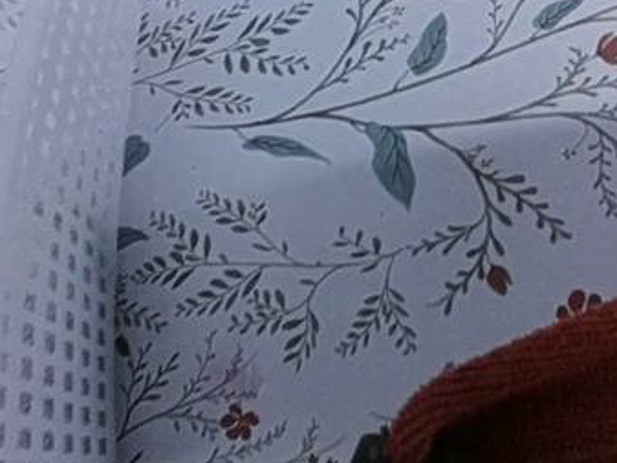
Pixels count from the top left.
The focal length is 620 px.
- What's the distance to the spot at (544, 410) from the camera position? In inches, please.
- approximately 4.0 in
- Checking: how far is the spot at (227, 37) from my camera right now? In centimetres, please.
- approximately 28.8 cm
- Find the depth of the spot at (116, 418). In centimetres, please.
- approximately 24.7 cm
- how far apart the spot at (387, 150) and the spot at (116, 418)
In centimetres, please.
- approximately 15.6 cm
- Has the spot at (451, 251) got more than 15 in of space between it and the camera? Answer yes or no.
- no
